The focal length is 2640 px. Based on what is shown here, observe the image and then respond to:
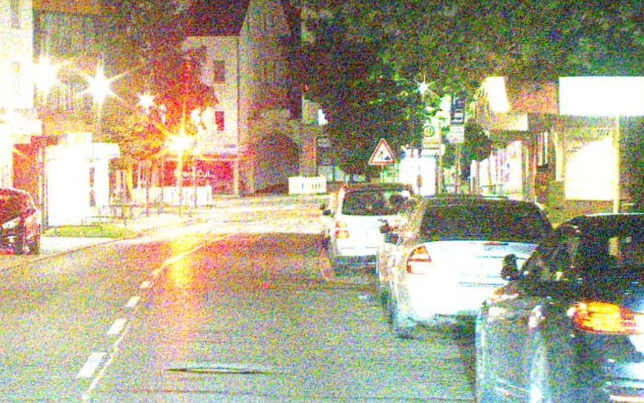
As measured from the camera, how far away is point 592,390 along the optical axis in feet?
47.5

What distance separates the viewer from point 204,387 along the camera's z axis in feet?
67.1

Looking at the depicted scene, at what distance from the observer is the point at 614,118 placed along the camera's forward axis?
46329mm

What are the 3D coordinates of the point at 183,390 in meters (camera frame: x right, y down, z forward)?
(-1.05, 1.42, 19.94)

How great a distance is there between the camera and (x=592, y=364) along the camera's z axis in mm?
14478

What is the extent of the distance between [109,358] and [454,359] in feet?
10.6

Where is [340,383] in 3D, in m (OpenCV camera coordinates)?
(0.15, 1.44, 21.03)

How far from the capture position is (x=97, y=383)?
20755 mm

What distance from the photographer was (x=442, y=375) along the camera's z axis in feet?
72.6

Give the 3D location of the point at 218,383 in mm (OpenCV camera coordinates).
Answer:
(-810, 1421, 20751)

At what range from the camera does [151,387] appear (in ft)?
66.9

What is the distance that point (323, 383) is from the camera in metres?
21.0

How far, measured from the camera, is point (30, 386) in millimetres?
20683
